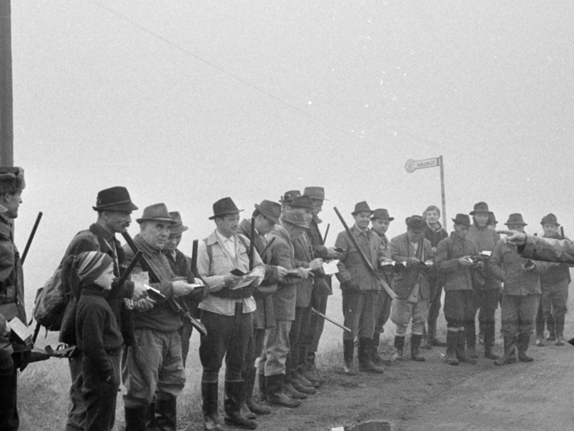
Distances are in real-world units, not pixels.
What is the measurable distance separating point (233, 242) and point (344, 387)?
2.95m

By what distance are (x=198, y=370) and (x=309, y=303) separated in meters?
4.80

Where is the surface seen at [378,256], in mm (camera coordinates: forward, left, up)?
(10696, -1368, -617)

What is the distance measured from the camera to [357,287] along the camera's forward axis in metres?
10.4

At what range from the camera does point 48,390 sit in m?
9.85

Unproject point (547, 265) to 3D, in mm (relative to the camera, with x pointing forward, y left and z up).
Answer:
(12275, -4517, -873)

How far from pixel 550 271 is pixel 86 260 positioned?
10.0 meters

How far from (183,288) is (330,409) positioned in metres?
2.72

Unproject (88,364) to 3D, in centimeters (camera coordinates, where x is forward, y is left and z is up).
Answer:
(522, 143, -107)

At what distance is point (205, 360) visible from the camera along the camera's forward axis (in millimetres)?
7198

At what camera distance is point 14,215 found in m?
5.48

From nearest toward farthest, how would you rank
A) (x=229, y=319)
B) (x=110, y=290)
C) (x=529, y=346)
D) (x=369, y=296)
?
(x=110, y=290)
(x=229, y=319)
(x=369, y=296)
(x=529, y=346)

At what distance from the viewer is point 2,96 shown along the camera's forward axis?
846 cm

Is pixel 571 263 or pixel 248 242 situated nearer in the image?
pixel 571 263

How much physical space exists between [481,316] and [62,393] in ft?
22.9

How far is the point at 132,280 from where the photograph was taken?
19.8 feet

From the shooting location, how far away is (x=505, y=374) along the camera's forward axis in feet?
33.1

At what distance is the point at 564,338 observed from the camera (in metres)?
13.9

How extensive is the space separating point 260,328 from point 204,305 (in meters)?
1.01

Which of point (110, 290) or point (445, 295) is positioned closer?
point (110, 290)

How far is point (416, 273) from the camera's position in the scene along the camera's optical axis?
11.6 meters

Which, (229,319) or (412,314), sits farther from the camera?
(412,314)

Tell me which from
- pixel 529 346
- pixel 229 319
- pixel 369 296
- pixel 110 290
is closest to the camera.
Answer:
pixel 110 290
